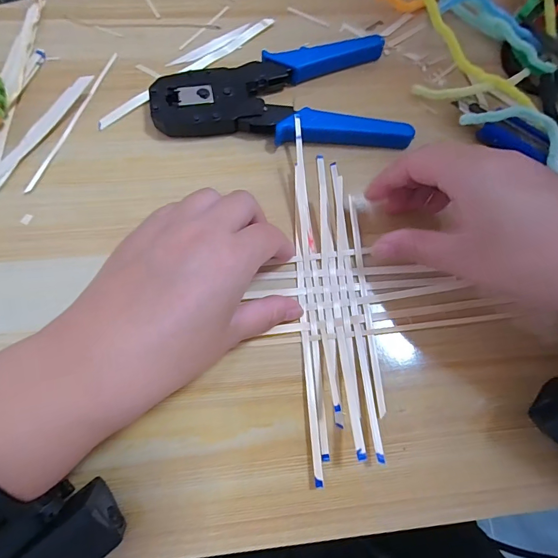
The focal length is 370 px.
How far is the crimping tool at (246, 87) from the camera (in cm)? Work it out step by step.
Edge pixels: (154, 125), (411, 125)
Actual size parallel to the image plane ≈ 20.3 cm
Apparent size = 411 - 154 = 257 px
Distance = focal length × actual size / apparent size = 370 × 20.3 / 257 = 29.2 cm
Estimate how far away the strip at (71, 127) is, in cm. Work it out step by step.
Edge pixels: (117, 54), (26, 194)
Actual size parallel to the image plane ≈ 12.9 cm
Apparent size = √((117 - 26)² + (194 - 54)²) = 167 px
Distance = focal length × actual size / apparent size = 370 × 12.9 / 167 = 28.6 cm
